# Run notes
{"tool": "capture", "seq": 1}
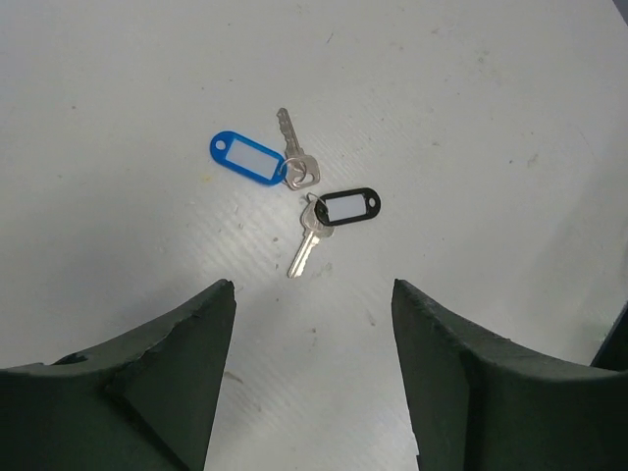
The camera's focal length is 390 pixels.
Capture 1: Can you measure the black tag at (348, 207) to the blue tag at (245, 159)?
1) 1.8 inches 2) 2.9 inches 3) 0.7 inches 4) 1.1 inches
2)
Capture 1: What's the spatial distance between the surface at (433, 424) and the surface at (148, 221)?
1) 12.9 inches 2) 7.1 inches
2)
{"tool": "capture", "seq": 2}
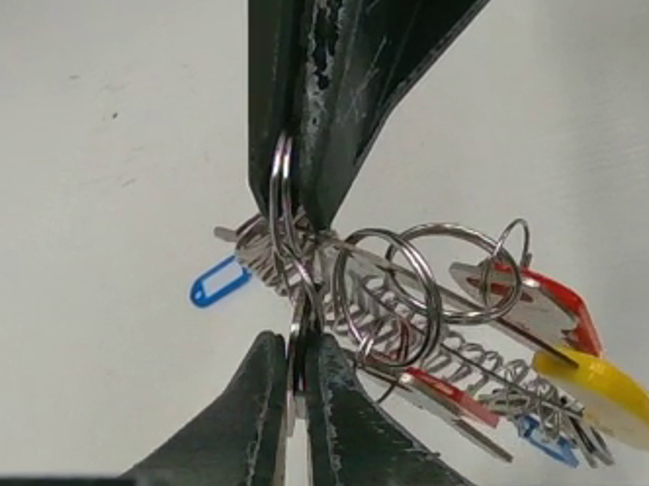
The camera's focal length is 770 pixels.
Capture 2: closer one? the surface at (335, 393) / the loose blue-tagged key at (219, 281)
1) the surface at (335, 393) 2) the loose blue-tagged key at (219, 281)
1)
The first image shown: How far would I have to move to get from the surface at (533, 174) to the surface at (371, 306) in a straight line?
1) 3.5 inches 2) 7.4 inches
2)
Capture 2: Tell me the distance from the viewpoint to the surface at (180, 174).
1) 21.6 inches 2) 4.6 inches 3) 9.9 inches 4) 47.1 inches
1)
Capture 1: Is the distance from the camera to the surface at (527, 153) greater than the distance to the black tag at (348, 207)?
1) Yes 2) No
1)
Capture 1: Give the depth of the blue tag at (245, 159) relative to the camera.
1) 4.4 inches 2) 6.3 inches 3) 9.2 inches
3)
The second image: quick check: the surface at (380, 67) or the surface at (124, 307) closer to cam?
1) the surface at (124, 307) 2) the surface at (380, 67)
2)
